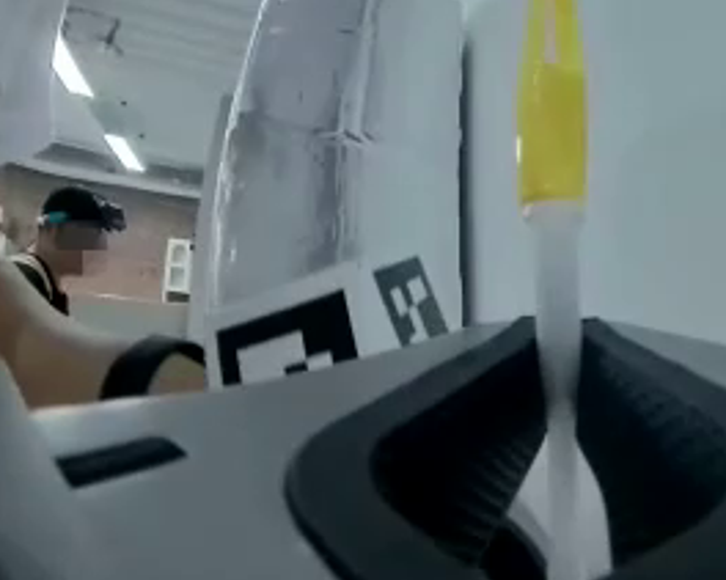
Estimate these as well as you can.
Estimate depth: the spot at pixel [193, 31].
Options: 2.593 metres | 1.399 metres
2.593 metres
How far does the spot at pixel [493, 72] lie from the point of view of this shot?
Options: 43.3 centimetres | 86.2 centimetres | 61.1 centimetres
61.1 centimetres
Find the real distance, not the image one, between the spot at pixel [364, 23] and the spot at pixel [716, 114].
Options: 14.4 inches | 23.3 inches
23.3 inches
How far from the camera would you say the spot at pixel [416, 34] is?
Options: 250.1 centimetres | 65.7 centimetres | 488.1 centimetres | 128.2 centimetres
65.7 centimetres
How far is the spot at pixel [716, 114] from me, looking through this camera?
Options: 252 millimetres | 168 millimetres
252 millimetres
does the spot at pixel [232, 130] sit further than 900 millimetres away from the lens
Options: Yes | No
No
